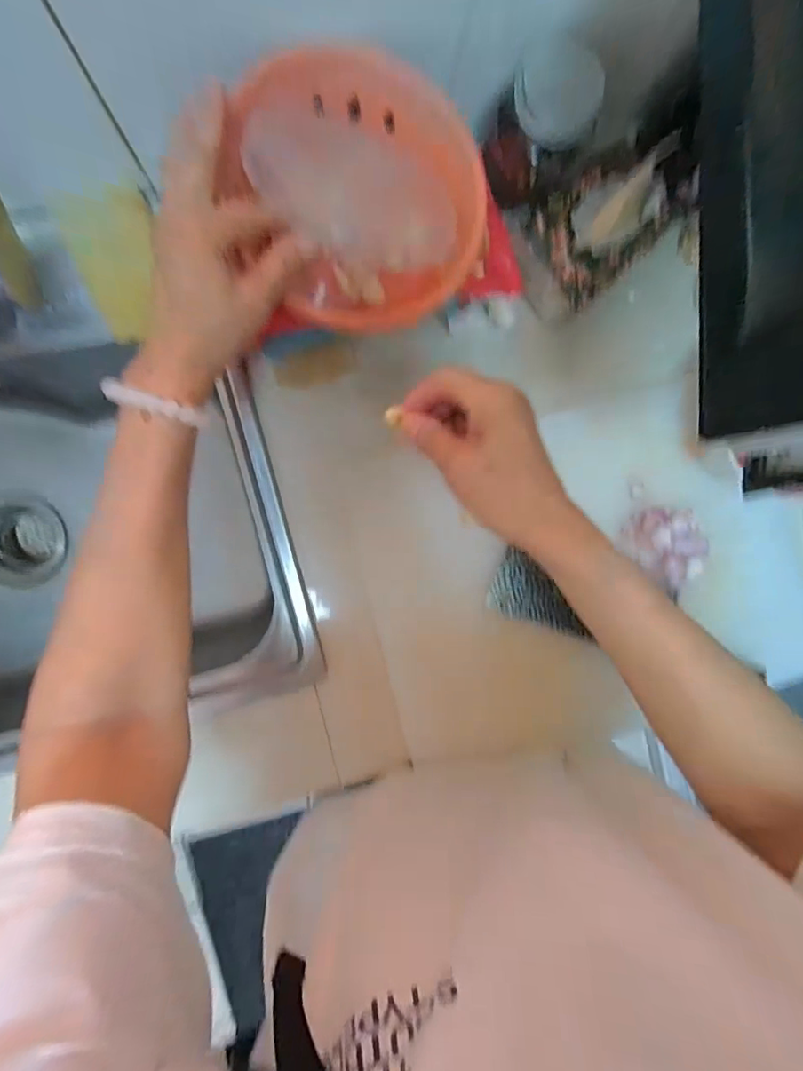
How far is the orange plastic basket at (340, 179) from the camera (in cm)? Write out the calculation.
Edges: (351, 46), (351, 333)
Real span ≈ 21.0 cm
Span in the image = 333 - 46 = 287 px
Focal length ≈ 510 px
Distance from the camera = focal length × real span / span in the image = 510 × 21.0 / 287 = 37.3 cm
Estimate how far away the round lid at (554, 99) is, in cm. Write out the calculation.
Edges: (559, 34), (559, 150)
Real span ≈ 9.1 cm
Span in the image = 150 - 34 = 116 px
Distance from the camera = focal length × real span / span in the image = 510 × 9.1 / 116 = 40.0 cm
